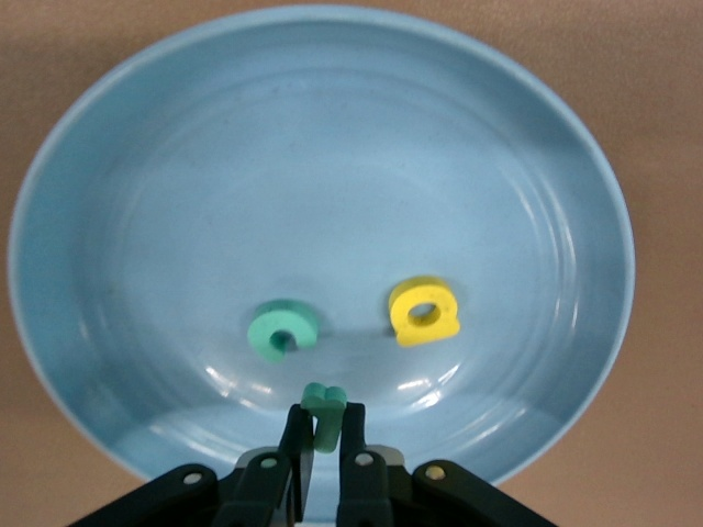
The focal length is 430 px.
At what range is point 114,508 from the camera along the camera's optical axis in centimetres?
9.7

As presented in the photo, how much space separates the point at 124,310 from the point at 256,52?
10.2 cm

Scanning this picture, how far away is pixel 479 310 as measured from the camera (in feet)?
0.53

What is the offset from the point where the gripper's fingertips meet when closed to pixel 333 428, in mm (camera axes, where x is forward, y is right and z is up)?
(-12, 3, 5)

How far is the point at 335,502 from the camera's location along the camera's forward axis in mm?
190

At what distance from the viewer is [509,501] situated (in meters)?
0.10

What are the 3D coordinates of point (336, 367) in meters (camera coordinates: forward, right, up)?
(0.173, -0.007, -0.040)

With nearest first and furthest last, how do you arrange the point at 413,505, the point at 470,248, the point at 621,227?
the point at 413,505 → the point at 621,227 → the point at 470,248

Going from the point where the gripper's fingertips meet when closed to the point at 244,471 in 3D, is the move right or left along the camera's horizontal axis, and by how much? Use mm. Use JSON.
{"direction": "left", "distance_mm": 20}

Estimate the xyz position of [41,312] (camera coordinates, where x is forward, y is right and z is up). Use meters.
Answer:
(0.134, -0.100, -0.014)

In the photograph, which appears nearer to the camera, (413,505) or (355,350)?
(413,505)

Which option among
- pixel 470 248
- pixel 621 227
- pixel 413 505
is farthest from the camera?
pixel 470 248

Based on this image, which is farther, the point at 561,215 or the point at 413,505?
the point at 561,215

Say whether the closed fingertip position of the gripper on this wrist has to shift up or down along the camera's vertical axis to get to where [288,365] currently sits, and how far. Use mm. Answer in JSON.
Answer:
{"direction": "up", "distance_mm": 23}

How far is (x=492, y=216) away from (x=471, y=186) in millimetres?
14

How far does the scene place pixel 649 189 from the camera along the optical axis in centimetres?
14.7

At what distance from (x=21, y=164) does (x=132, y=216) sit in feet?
0.12

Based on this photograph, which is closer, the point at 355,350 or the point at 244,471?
the point at 244,471

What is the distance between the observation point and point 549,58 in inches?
4.99

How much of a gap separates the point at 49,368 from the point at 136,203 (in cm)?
6.3

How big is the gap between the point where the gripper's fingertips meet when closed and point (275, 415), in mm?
31

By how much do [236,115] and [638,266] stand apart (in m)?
0.15

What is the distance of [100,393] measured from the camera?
15.6 cm

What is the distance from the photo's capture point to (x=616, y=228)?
0.13 m

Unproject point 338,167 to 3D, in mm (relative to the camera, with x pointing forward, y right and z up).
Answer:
(136, -5, 32)

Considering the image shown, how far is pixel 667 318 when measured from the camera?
173mm

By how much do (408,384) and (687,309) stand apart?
11.7 centimetres
